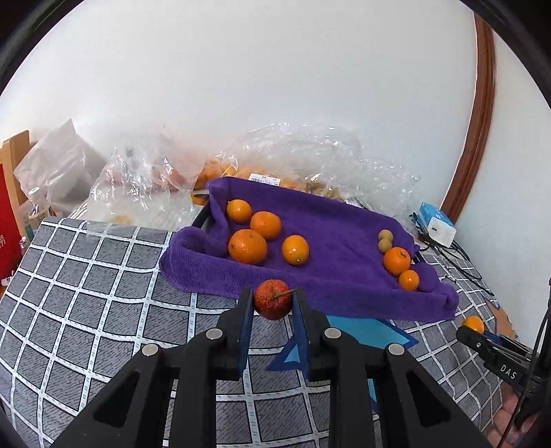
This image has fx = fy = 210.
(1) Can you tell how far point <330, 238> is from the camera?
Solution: 306 mm.
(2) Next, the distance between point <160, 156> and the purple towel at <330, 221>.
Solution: 304 mm.
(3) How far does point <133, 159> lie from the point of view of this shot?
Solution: 266 mm.
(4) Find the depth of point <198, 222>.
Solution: 225 mm.
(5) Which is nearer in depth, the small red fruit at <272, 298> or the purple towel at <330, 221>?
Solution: The small red fruit.
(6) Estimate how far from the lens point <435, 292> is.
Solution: 209 mm.
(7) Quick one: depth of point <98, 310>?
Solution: 133 mm.
